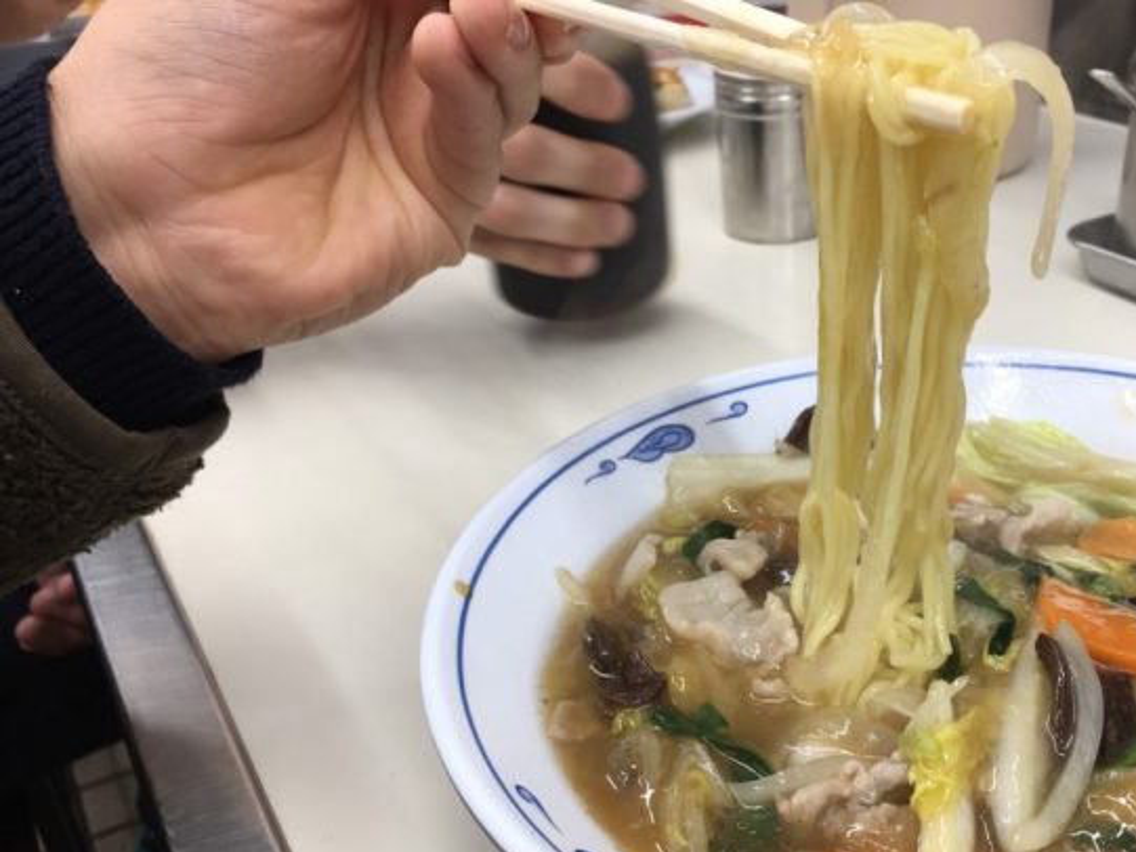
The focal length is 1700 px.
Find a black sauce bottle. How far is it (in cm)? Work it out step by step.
Location: (647, 208)
Endpoints: (584, 317), (639, 47)
Apparent span = √((639 - 584)² + (317 - 47)²) = 276 px
Actual span ≈ 10.6 cm
Distance from the camera = focal length · actual span / apparent span = 1700 · 10.6 / 276 = 65.3 cm
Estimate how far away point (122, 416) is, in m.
0.449
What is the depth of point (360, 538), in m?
0.535
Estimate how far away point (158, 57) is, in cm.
46.4
